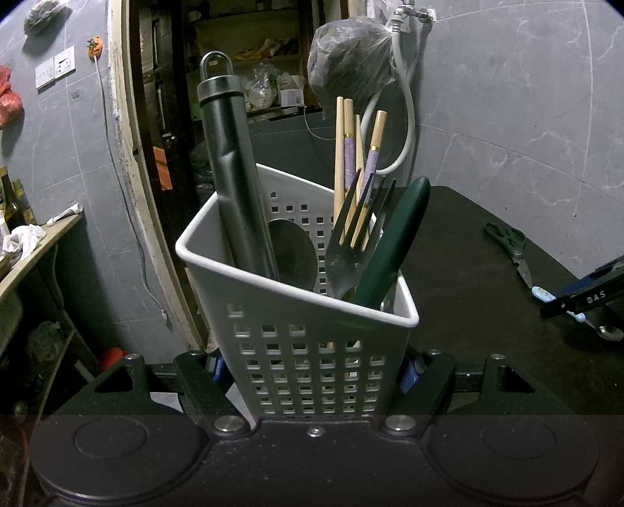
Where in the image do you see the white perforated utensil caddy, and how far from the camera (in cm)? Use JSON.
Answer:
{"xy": [296, 312], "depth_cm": 8.5}

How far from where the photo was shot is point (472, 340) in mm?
269

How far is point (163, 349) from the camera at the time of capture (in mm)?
1114

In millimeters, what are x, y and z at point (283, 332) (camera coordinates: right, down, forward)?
(-10, 19, 90)

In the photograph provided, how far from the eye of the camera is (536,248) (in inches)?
16.47

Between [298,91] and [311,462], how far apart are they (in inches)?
83.49

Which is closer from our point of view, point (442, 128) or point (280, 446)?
point (280, 446)

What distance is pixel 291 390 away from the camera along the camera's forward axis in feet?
0.360

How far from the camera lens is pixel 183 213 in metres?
1.613

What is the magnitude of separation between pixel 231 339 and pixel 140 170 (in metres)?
0.926

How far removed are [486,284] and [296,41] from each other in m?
2.038

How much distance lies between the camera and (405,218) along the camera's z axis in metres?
0.099

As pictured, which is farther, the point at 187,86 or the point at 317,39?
the point at 187,86

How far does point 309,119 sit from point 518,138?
0.918 metres

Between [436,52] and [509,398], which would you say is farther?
[436,52]

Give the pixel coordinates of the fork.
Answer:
(351, 250)

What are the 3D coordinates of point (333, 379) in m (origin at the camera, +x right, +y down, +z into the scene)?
(0.007, 0.041, 0.103)

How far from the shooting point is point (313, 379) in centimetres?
10.4

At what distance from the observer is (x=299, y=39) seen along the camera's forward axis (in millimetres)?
1545
